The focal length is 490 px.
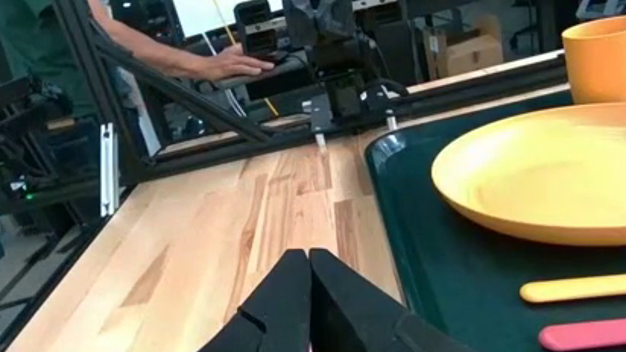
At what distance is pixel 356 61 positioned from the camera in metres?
0.72

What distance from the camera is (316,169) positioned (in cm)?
65.1

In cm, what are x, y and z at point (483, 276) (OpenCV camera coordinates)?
(12.4, 7.4, 37.4)

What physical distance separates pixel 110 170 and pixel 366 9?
432 mm

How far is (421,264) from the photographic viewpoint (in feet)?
1.32

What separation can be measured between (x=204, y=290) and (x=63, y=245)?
8.761 feet

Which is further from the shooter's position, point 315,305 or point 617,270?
point 617,270

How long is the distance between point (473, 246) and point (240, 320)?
370 millimetres

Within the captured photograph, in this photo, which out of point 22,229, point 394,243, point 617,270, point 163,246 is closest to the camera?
point 617,270

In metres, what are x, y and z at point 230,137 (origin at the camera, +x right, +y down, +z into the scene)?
(-0.139, -0.065, 0.814)

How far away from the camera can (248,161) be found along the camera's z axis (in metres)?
0.74

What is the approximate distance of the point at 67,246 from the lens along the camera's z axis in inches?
105.85

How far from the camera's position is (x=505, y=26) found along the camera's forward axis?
3.31 m

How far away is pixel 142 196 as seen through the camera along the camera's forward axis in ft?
2.34

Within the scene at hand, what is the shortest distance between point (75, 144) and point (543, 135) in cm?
80.6

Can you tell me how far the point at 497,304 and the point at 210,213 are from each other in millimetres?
361

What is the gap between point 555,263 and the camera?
1.218ft

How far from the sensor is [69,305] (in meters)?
0.47

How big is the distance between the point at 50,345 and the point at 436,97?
61.8 cm

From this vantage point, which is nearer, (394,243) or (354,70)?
(394,243)

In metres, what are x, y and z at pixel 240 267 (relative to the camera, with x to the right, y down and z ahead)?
(-0.070, 0.088, 0.468)

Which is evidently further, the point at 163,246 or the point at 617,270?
the point at 163,246

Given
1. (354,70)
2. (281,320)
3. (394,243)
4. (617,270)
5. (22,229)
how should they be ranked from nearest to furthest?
(281,320), (617,270), (394,243), (354,70), (22,229)
